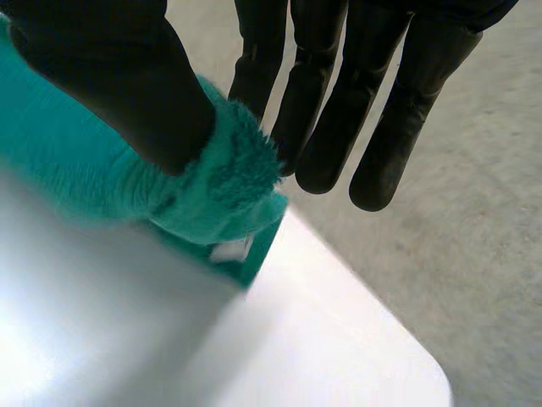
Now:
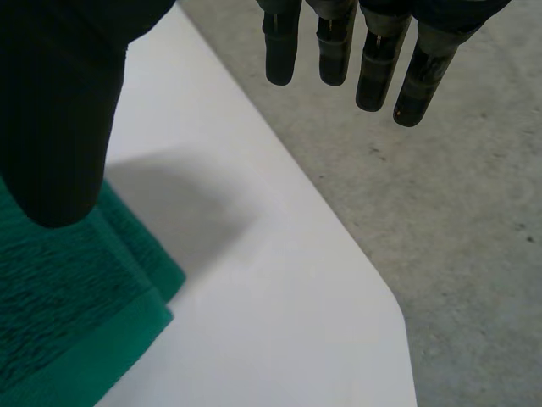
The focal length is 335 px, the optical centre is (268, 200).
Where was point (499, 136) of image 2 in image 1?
[499, 229]
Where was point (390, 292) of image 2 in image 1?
[437, 363]
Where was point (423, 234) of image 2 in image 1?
[454, 311]
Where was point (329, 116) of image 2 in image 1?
[359, 223]
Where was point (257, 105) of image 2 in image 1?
[305, 219]
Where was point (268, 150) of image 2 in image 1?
[316, 255]
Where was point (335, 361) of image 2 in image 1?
out of view
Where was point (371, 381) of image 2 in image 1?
out of view
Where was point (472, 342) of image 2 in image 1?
out of view
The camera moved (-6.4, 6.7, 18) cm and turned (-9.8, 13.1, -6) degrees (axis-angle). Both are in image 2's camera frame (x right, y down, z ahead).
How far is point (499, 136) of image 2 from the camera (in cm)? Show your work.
In image 1: (499, 229)
Lens distortion: small
Corrected for the turn = (499, 229) rotated by (9.8, -13.1, 6) degrees = (398, 189)
Disparity in x = 398 - 499 = -101 px
Pixels from centre = 398 - 268 = 130 px
Depth = (focal length · move right - pixels from centre · move ahead) / disparity = (335 · (-6.4) - 130 · 18) / (-101) = (-2144 - 2340) / (-101) = -4484 / (-101) = 44.4 cm
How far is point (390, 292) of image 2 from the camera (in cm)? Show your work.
In image 1: (437, 363)
Lens distortion: small
Corrected for the turn = (437, 363) rotated by (9.8, -13.1, 6) degrees = (330, 298)
Disparity in x = 330 - 390 = -60 px
Pixels from centre = 330 - 268 = 62 px
Depth = (focal length · move right - pixels from centre · move ahead) / disparity = (335 · (-6.4) - 62 · 18) / (-60) = (-2144 - 1116) / (-60) = -3260 / (-60) = 54.3 cm
